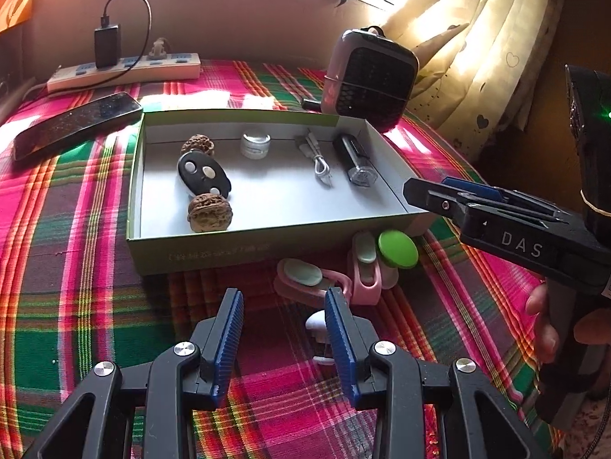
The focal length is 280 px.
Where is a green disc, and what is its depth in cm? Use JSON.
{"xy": [398, 250], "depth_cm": 17.3}
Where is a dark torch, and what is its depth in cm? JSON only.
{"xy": [355, 161], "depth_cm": 25.1}
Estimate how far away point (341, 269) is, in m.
0.189
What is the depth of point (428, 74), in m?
0.556
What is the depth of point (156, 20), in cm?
38.2
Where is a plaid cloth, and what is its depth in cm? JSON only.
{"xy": [59, 302], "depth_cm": 12.3}
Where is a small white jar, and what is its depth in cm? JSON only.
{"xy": [256, 144], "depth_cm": 23.6}
